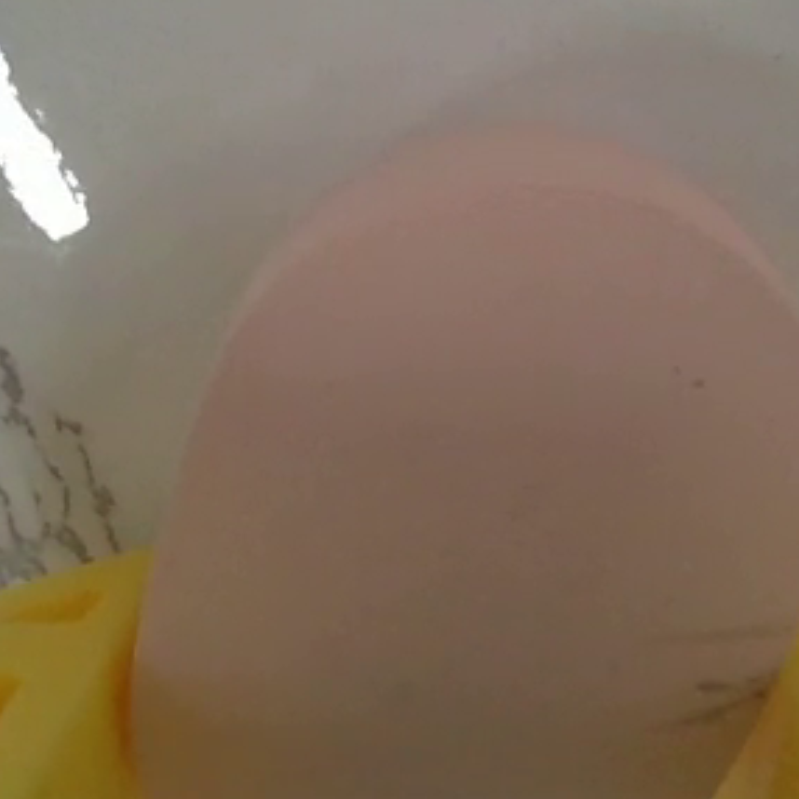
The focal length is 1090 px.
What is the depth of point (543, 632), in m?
0.067
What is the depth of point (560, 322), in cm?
6.1
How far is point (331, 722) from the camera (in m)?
0.069
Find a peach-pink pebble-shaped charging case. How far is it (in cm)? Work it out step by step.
Location: (495, 534)
Edge pixels: (188, 447), (784, 655)
Apparent size = √((784 - 188)² + (655 - 447)²) = 631 px
Real size ≈ 4.0 cm
Depth = focal length × real size / apparent size = 1090 × 4.0 / 631 = 6.9 cm
